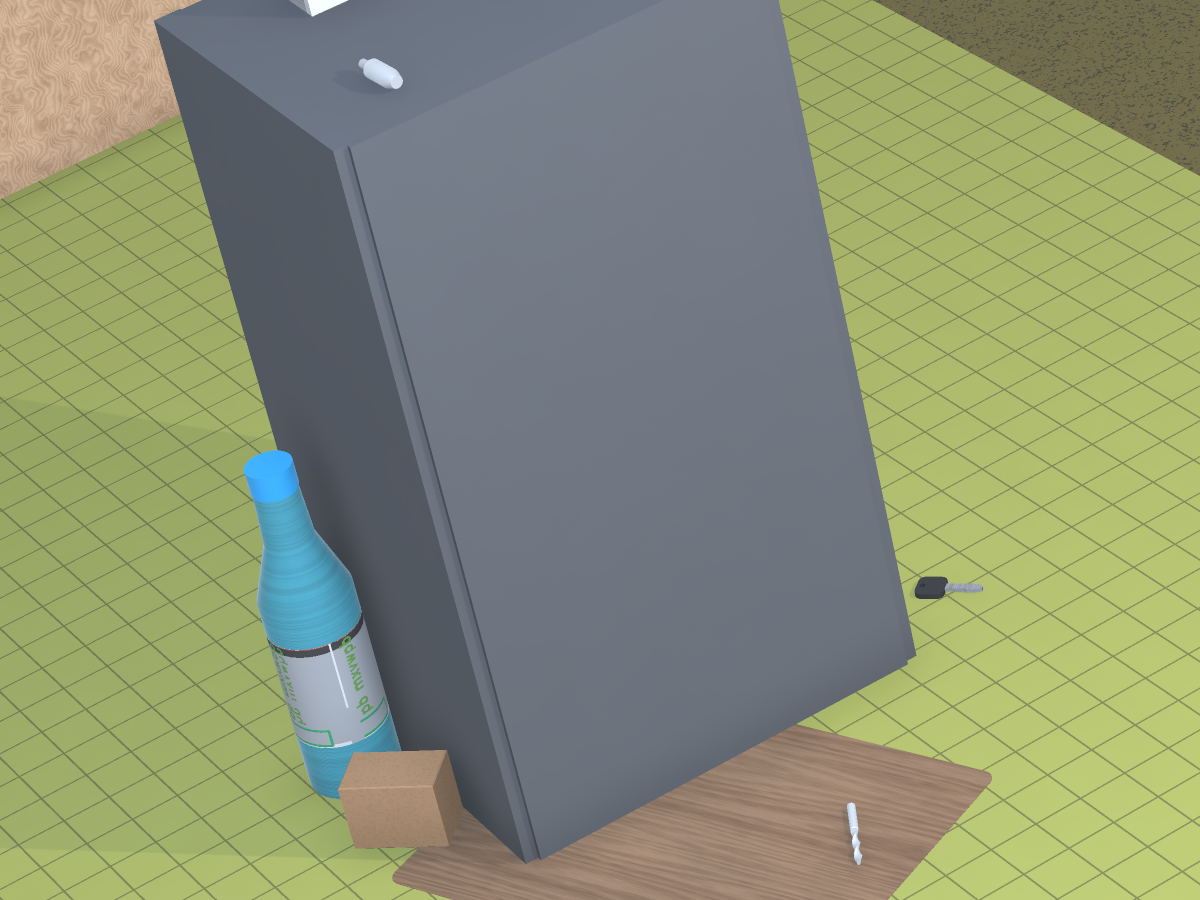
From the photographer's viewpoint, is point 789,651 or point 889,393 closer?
point 789,651

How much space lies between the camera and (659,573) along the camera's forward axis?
2916 mm

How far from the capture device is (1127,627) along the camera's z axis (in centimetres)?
303.0

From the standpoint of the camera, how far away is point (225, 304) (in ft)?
11.769

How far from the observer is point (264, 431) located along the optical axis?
342.9cm

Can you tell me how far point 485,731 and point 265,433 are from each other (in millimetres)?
571

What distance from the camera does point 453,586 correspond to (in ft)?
9.338

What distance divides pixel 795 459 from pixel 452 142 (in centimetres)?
33.9

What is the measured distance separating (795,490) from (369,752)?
12.12 inches

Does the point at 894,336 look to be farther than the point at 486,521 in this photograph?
Yes

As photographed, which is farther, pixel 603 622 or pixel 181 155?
pixel 181 155

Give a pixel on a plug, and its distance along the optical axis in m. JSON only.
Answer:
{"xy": [381, 73], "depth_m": 2.731}

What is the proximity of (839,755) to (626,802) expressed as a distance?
13.2 centimetres

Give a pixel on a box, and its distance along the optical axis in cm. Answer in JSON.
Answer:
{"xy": [400, 799], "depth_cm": 297.1}

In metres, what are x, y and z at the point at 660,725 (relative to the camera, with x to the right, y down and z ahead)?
(0.036, 0.165, 2.962)

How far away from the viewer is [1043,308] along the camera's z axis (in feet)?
11.007

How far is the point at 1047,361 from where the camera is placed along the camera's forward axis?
10.822 feet

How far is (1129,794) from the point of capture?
2.892 metres

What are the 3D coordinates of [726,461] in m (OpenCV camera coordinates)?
(0.075, 0.007, 2.909)
